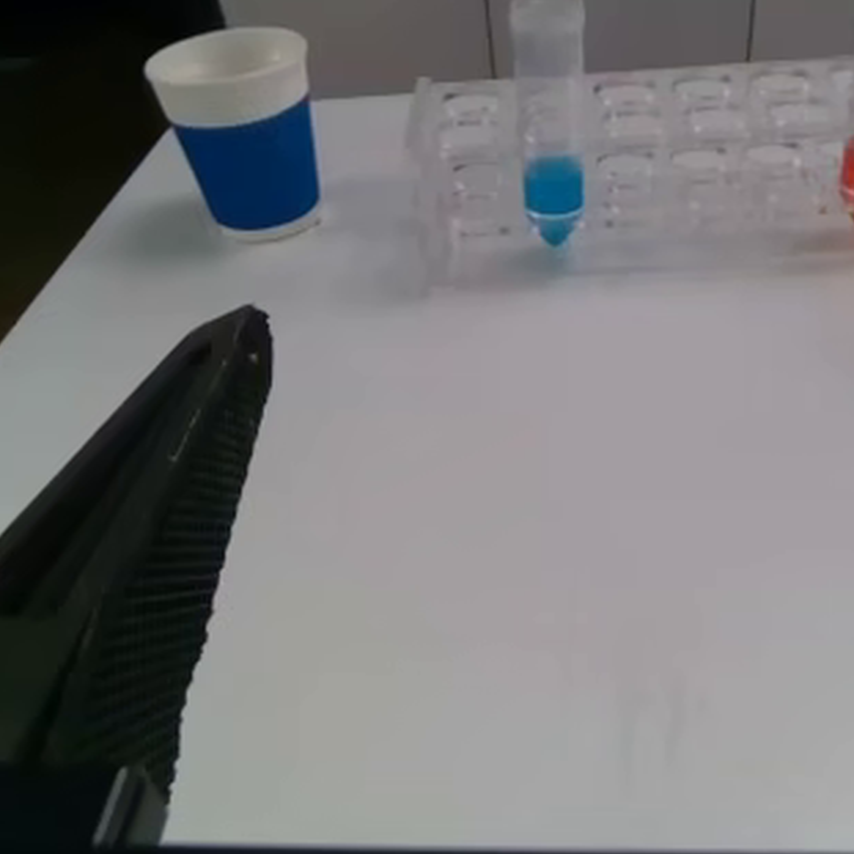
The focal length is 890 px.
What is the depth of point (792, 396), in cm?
34.8
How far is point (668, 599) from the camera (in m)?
0.278
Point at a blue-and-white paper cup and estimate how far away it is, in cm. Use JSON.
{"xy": [251, 152], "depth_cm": 43.6}
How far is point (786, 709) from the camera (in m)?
0.247
